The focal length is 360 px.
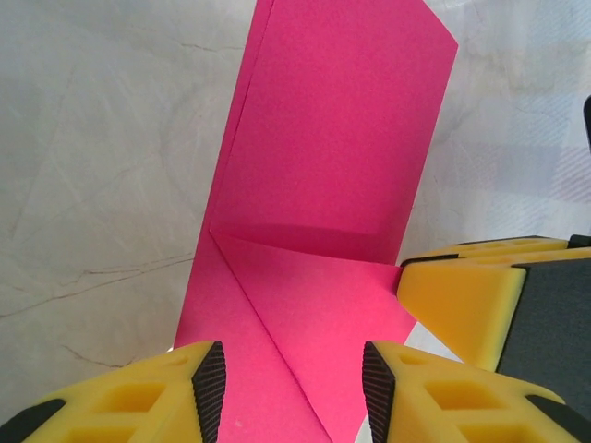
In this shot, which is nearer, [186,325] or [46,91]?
[46,91]

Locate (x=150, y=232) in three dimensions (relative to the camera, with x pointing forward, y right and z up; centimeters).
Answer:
(8.8, -3.4, -0.2)

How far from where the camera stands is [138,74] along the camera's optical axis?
0.259ft

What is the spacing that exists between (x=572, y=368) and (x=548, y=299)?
0.84 inches

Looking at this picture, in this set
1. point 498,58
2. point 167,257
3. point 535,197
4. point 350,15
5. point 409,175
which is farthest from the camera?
point 535,197

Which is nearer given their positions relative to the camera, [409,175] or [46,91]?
[46,91]

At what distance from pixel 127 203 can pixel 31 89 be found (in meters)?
0.028

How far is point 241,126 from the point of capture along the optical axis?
0.326 ft

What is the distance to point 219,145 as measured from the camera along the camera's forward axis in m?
0.096

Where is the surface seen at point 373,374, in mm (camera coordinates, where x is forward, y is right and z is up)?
(83, 19, -35)

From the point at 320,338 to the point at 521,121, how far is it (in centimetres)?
20.9

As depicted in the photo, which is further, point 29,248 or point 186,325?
point 186,325

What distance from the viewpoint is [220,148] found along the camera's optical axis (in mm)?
96

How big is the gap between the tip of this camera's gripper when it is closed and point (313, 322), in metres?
0.040

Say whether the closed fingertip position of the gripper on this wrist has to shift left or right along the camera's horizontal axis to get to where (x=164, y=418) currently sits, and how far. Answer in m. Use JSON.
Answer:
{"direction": "left", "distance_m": 0.021}

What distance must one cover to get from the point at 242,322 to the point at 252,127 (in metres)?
0.059

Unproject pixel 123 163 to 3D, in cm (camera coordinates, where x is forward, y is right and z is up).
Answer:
(8.1, -3.7, 1.3)

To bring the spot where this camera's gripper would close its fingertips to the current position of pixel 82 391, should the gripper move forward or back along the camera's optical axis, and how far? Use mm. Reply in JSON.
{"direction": "back", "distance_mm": 28}

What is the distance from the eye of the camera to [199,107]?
0.090m

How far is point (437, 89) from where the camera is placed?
0.162 meters

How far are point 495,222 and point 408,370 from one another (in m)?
0.209

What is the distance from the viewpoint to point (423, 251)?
182mm

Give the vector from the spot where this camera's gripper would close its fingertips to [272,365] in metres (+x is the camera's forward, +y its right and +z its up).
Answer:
(0.032, -0.007, -0.014)

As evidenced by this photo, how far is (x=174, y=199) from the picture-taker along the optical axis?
0.296 feet

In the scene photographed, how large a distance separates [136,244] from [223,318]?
3.6 centimetres

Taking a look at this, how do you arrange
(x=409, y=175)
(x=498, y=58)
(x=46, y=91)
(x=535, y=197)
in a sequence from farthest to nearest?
(x=535, y=197), (x=498, y=58), (x=409, y=175), (x=46, y=91)

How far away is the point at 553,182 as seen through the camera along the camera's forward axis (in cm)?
32.3
